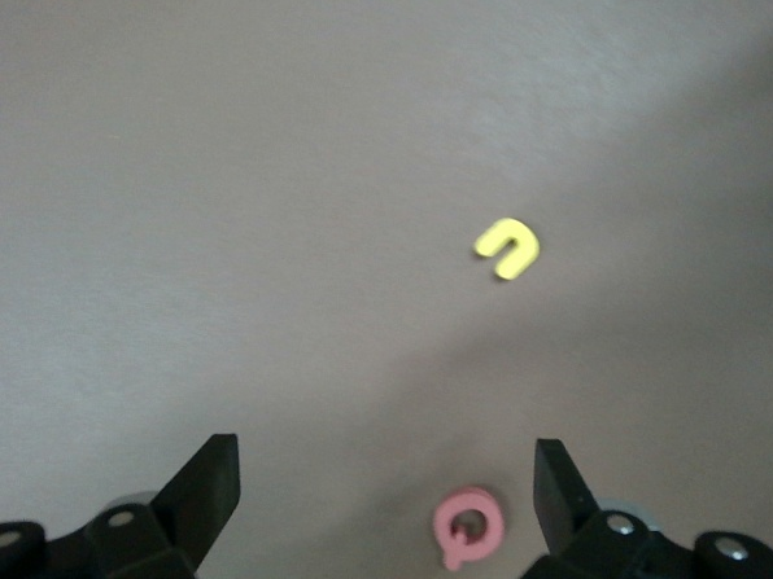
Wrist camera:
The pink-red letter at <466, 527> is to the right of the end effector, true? yes
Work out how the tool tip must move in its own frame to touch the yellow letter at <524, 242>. right by 2.3 inches, up by 2.8 inches, forward by 2.9 inches
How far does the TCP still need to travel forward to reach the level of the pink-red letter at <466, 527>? around 2.8 inches
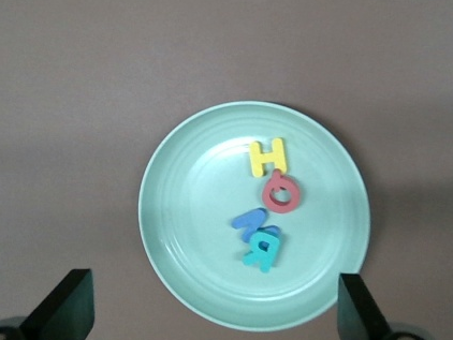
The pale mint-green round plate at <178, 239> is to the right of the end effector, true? no
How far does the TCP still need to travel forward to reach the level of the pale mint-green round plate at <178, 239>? around 8.5 inches
